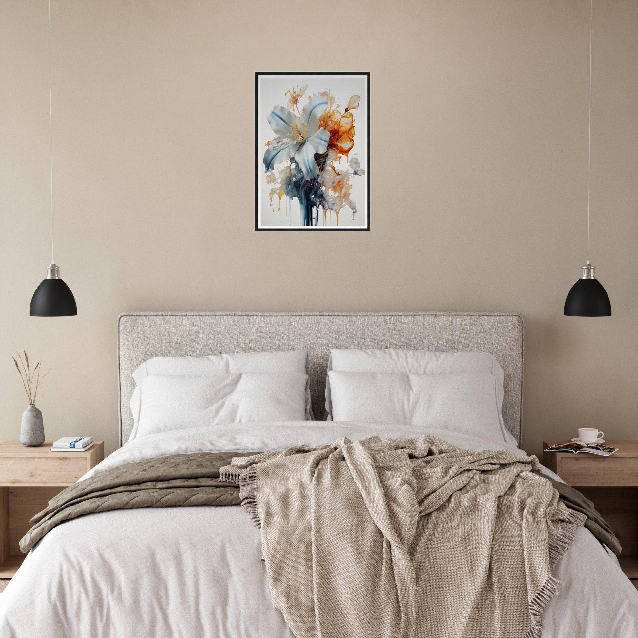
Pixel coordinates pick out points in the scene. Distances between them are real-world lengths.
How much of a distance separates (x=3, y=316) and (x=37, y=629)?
91.9 inches

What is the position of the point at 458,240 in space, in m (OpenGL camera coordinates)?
(0.81, 0.45, -3.53)

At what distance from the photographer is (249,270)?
3525 mm

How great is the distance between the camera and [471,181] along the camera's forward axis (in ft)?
11.5

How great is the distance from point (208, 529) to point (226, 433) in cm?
80

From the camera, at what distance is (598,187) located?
3521 millimetres

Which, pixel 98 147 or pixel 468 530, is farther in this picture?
pixel 98 147

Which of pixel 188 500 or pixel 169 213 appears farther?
pixel 169 213

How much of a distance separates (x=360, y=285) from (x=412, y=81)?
1205mm

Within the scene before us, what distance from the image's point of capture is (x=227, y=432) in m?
2.61

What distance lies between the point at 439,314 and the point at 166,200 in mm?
1686

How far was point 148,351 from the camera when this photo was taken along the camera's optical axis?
11.1 ft

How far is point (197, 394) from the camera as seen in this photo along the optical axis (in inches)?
117

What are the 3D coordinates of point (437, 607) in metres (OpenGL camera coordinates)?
(0.31, -0.76, -1.61)

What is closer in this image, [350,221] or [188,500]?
[188,500]

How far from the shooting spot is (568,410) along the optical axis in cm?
356

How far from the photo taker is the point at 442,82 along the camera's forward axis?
3.50 meters

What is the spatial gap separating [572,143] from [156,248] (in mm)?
2471

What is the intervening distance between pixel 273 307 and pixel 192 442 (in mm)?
1216

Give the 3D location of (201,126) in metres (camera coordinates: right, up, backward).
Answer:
(-0.67, 1.10, -3.49)

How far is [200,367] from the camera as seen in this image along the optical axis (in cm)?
318
